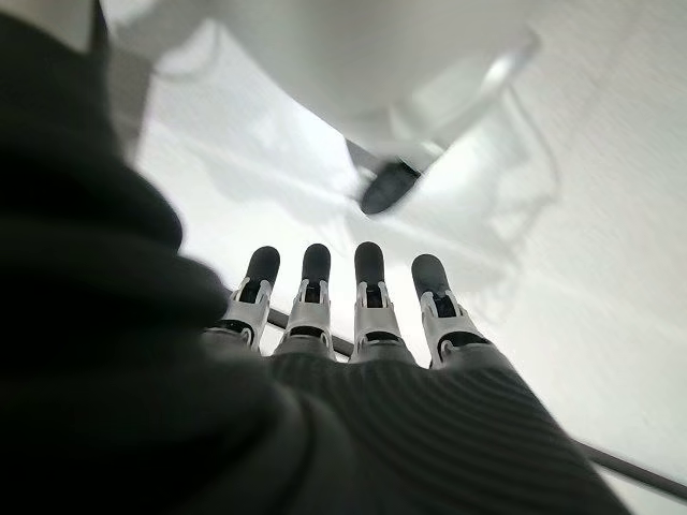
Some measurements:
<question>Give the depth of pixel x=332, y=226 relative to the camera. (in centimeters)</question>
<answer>56.4 cm.</answer>
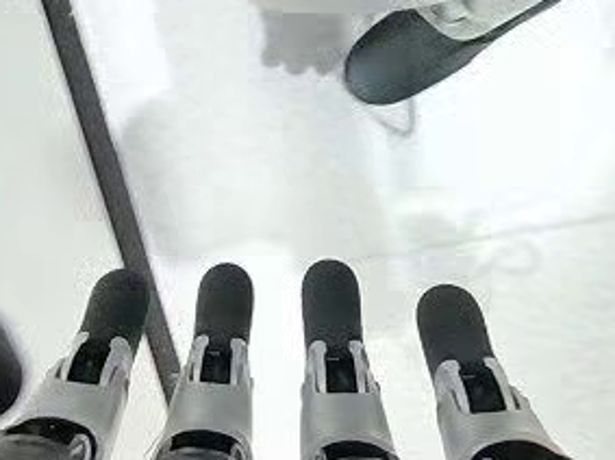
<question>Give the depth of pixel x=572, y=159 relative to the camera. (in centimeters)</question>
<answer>55.2 cm.</answer>
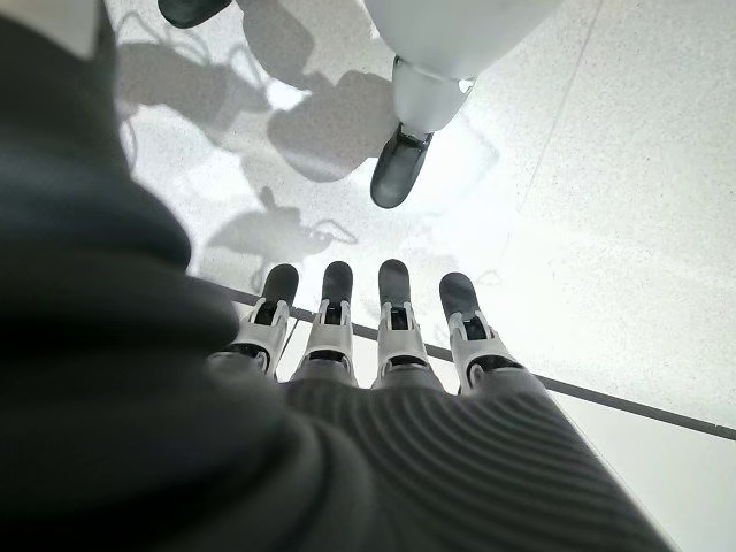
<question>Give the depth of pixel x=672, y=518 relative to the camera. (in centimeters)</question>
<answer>30.9 cm.</answer>
